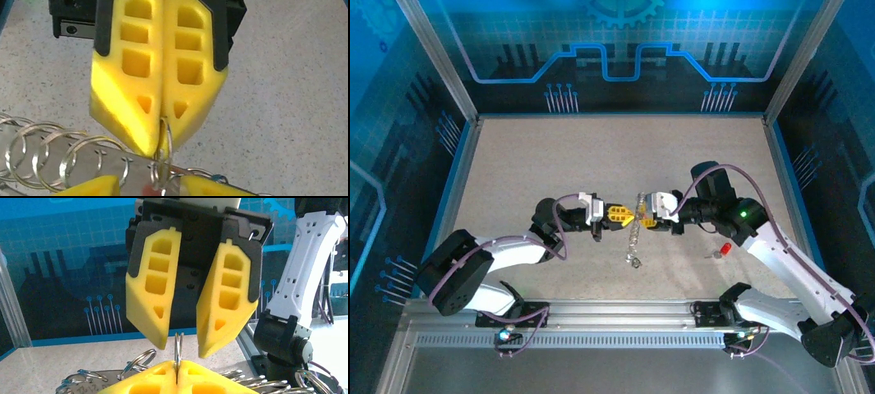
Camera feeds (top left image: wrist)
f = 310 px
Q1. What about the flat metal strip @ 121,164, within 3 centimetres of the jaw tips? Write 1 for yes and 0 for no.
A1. 1

